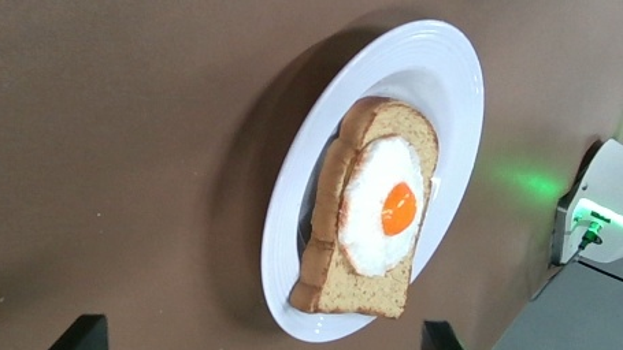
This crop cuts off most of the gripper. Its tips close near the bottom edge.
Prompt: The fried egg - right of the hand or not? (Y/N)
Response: Y

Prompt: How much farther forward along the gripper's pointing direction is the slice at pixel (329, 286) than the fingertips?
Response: 141 mm

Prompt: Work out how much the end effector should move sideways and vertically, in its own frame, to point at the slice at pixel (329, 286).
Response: 28 mm right and 30 mm down

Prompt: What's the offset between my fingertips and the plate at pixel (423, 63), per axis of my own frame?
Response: 86 mm right, 99 mm up and 168 mm forward

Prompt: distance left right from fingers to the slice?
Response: 28 mm right

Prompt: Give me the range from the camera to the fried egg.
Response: 320 mm

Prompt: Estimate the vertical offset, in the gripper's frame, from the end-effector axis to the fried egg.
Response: 21 mm up

